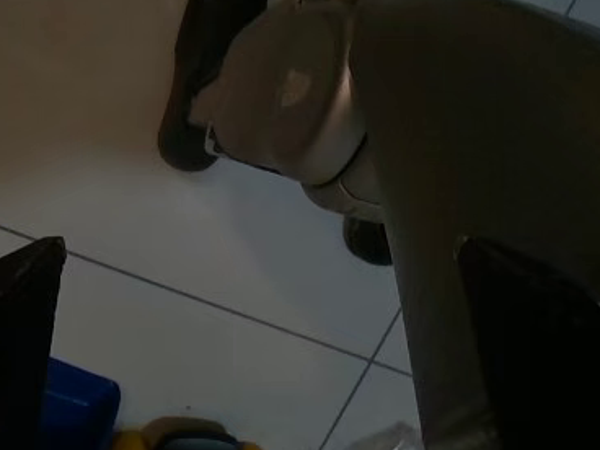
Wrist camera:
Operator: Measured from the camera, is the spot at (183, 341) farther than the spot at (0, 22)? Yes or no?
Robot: Yes.
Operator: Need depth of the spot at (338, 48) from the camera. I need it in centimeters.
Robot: 24.2 centimeters.
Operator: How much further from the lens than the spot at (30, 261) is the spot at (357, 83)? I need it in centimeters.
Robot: 12.7 centimeters.
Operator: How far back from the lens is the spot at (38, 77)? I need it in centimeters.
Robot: 55.5 centimeters.
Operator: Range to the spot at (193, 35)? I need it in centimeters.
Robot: 55.0 centimeters.
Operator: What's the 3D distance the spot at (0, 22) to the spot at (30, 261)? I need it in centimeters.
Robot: 52.0 centimeters.
